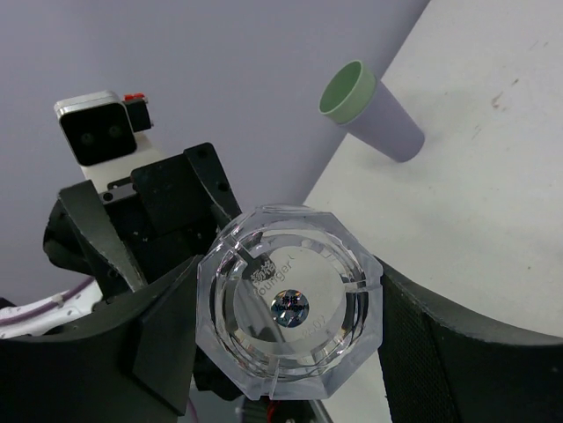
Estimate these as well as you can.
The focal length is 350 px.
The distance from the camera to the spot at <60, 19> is 0.531 m.
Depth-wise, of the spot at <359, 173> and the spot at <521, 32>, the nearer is the spot at <521, 32>.
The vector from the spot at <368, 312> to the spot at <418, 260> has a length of 0.351 m.
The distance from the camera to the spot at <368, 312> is 0.122 m.
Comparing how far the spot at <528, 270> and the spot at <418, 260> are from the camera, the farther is the spot at <418, 260>.
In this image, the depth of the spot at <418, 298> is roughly 0.097 m.
